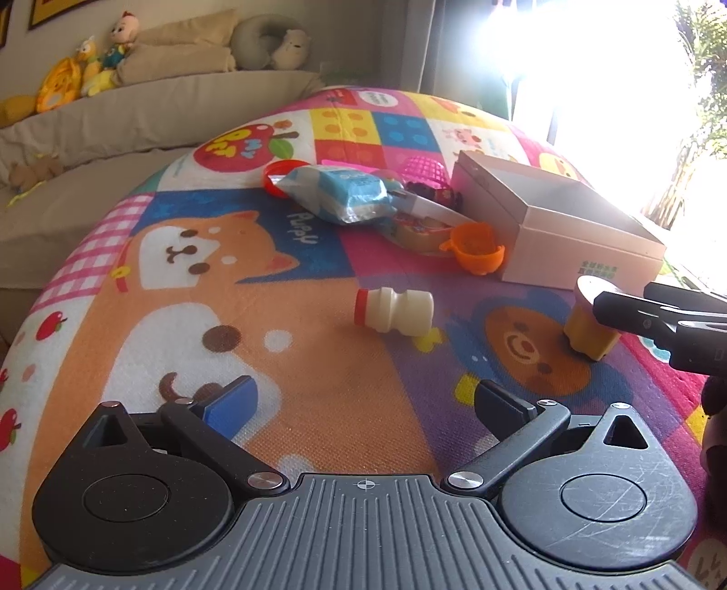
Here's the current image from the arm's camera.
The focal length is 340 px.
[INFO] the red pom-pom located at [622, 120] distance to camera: Not in this picture.
[INFO] pixel of the small white bottle: [394, 311]
[INFO] direct distance pixel [385, 378]–pixel [375, 236]: 17 centimeters.
[INFO] the blue packet located at [339, 193]–pixel [348, 580] distance: 28 centimeters.
